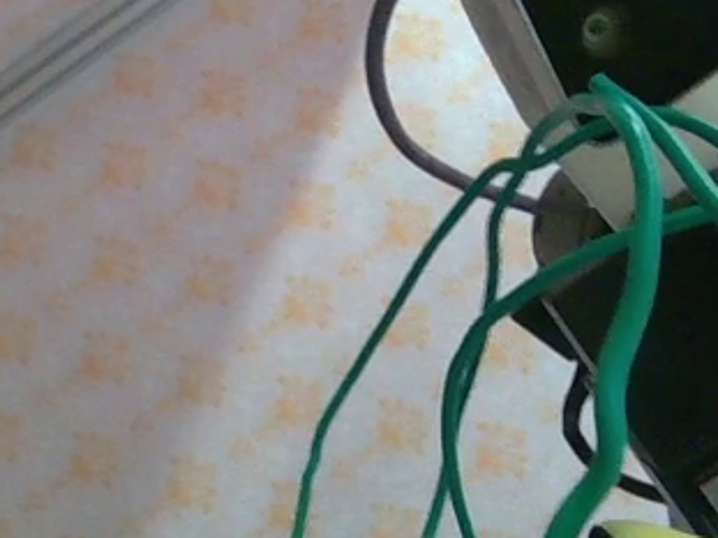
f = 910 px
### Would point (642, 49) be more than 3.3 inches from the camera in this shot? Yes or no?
yes

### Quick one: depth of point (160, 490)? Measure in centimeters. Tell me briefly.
Point (160, 490) is at a depth of 83.0 centimeters.

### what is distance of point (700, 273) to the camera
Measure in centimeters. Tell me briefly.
Point (700, 273) is at a depth of 17.7 centimeters.

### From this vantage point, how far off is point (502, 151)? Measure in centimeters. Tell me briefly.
The distance between the lens and point (502, 151) is 89.5 centimeters.

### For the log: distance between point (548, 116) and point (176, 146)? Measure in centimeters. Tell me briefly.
Straight-line distance, point (548, 116) to point (176, 146): 74.1 centimeters.

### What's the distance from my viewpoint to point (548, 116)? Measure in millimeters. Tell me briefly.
Seen from the camera, point (548, 116) lies at a depth of 174 millimeters.

